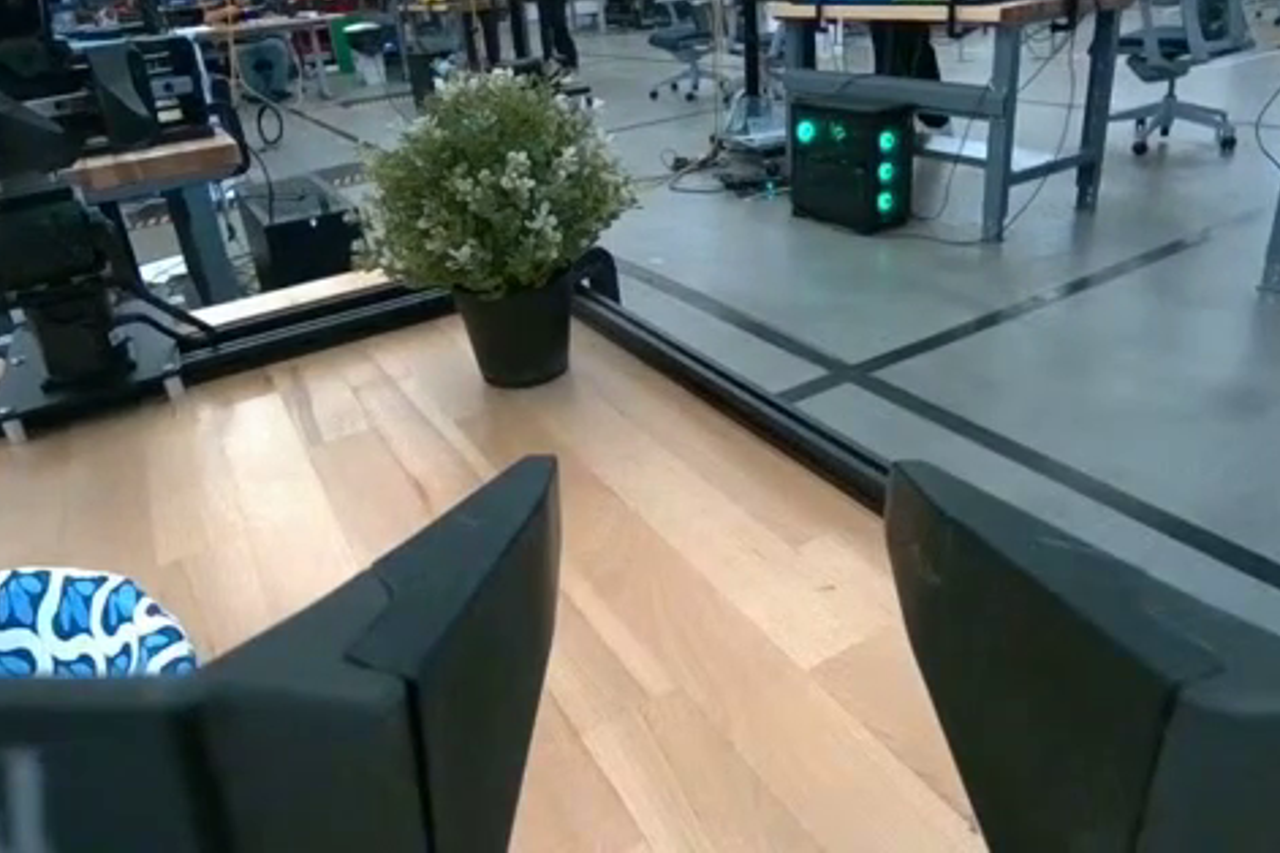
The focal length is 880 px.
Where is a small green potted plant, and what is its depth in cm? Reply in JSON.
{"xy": [501, 183], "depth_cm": 53.4}
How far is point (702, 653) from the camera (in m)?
0.376
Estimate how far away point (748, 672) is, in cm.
36.4
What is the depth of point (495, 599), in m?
0.079
